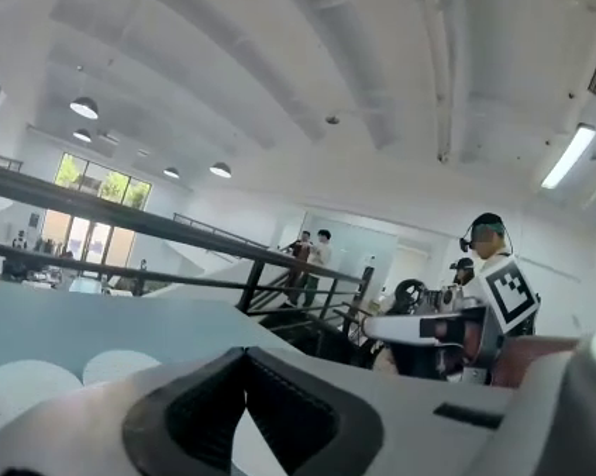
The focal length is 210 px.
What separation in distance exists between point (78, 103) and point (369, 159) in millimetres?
5409

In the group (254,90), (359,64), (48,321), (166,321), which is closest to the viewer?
(48,321)

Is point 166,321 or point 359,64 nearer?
point 166,321

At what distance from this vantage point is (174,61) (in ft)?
9.279

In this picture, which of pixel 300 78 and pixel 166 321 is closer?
pixel 166 321

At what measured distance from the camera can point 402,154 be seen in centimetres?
423.1

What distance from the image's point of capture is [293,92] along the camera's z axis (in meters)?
3.483

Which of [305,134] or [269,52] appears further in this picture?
[305,134]

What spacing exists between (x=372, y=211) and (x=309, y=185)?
5.103 ft

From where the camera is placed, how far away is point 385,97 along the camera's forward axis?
2.971 meters

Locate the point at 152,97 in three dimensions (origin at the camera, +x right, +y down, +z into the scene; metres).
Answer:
(-3.178, -3.416, 3.739)

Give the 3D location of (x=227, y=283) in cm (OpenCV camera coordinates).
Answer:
(-36.1, 24.2, 105.6)

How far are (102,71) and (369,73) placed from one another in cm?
509.3

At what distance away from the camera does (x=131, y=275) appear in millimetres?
626

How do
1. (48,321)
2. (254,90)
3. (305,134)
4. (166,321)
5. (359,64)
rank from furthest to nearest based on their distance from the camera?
(305,134) → (254,90) → (359,64) → (166,321) → (48,321)

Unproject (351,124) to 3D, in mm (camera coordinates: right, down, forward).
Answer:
(1087, -2134, 3924)

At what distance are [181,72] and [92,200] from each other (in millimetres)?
4380

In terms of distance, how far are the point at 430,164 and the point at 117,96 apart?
23.228 ft

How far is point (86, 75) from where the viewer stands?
8.287ft

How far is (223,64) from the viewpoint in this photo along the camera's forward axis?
2.921m

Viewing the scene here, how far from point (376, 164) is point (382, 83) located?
1.825 m

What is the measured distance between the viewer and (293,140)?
16.769ft

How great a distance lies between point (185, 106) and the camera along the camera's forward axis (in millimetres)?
4144
